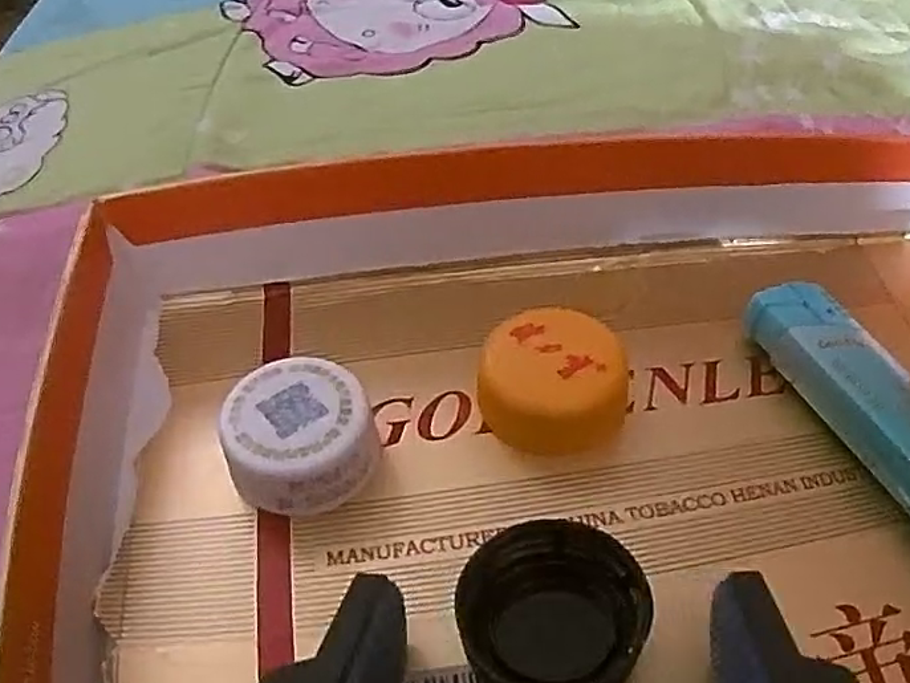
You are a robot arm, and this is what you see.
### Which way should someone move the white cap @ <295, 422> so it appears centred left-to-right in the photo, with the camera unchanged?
right

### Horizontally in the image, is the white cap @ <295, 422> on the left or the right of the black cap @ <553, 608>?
left

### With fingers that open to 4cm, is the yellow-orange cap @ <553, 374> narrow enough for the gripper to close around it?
Yes

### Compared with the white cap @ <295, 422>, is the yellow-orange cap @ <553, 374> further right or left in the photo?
right

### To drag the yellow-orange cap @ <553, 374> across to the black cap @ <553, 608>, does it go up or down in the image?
down

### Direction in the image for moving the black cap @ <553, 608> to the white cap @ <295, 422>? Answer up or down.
up

